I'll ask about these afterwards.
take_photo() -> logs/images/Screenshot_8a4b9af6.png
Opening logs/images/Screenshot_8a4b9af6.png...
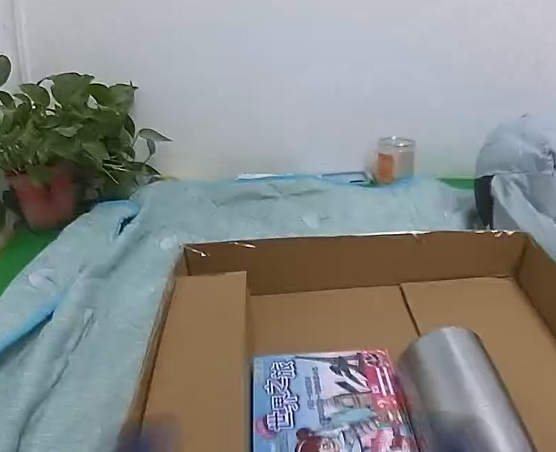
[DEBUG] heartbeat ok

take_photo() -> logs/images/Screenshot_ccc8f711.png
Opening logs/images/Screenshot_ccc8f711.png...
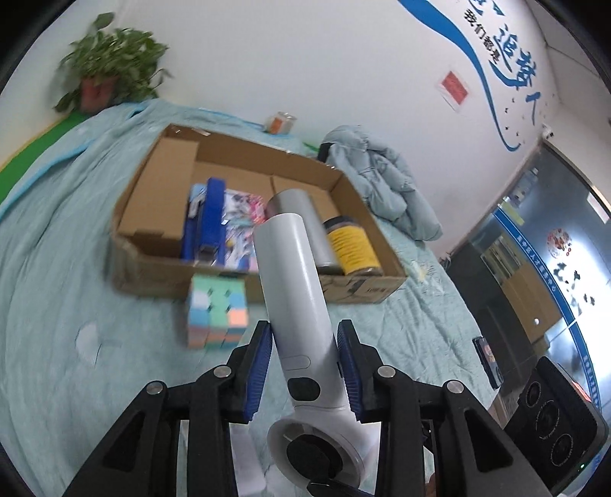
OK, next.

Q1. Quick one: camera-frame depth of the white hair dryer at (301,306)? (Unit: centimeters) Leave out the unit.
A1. 11.2

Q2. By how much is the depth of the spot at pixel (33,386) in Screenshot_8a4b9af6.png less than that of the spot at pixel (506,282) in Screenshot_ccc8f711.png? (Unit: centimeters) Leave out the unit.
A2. 142.6

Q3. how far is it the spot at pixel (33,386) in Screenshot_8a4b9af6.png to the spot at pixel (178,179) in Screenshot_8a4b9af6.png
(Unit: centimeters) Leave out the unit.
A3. 68.9

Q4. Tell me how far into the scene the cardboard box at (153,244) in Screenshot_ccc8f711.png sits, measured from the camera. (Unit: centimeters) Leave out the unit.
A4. 22.8

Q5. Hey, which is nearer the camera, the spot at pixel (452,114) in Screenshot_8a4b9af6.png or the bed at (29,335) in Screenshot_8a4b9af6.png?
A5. bed at (29,335) in Screenshot_8a4b9af6.png

